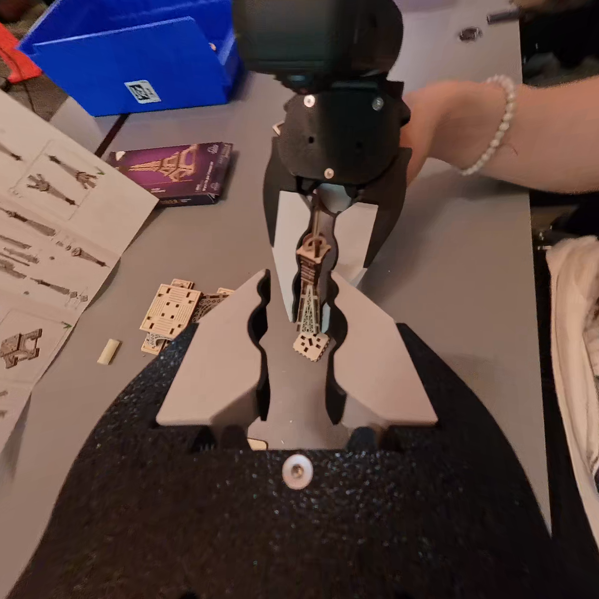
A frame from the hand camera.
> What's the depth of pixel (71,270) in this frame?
In this image, the depth of pixel (71,270) is roughly 0.277 metres.
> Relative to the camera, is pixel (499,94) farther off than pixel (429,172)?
no
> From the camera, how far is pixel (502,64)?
Pixel (502,64) is at a depth of 0.317 metres.
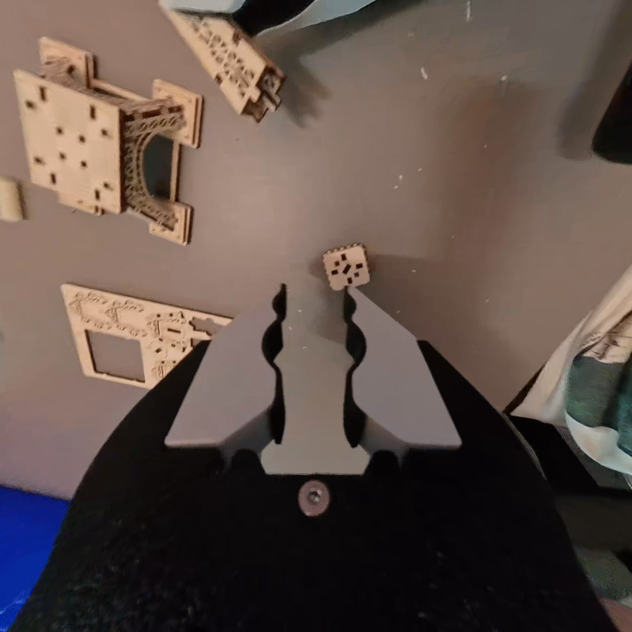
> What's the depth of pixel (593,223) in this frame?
In this image, the depth of pixel (593,223) is roughly 0.154 metres.
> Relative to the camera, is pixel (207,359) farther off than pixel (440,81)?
no
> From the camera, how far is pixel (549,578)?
Pixel (549,578) is at a depth of 0.043 metres.
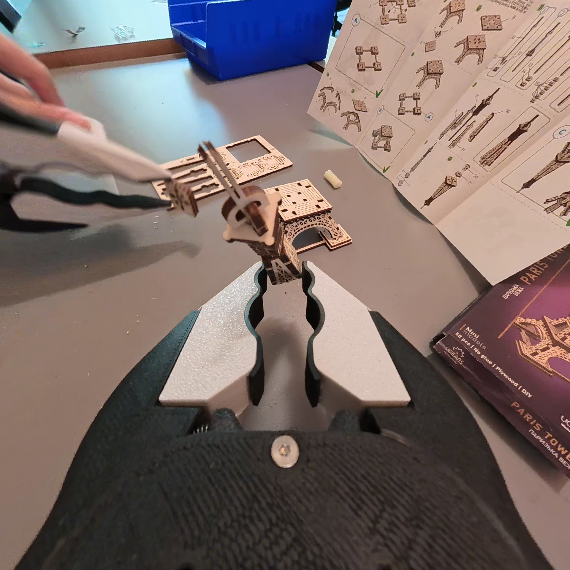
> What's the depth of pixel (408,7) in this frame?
In this image, the depth of pixel (408,7) is roughly 0.252 metres.
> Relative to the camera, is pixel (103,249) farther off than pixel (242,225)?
yes
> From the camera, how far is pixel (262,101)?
Pixel (262,101) is at a depth of 0.422 metres.
